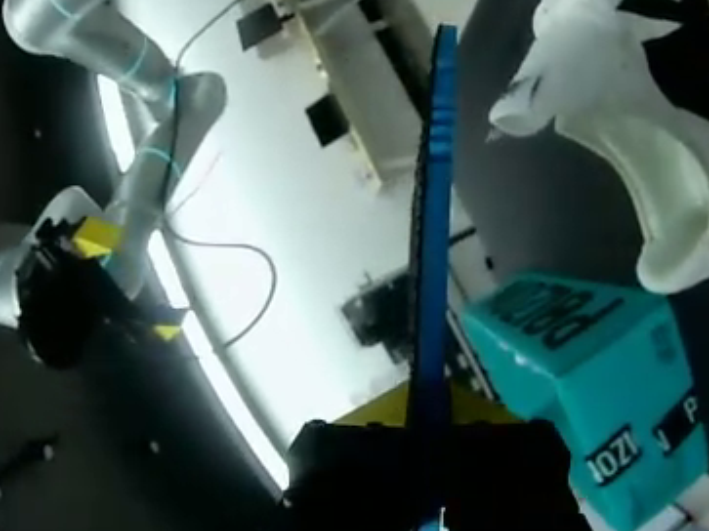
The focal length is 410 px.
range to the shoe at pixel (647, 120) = 0.15 m
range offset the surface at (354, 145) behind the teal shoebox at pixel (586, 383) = 2.75 m
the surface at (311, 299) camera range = 3.25 m
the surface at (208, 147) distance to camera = 3.23 m
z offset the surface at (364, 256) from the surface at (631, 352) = 2.87 m
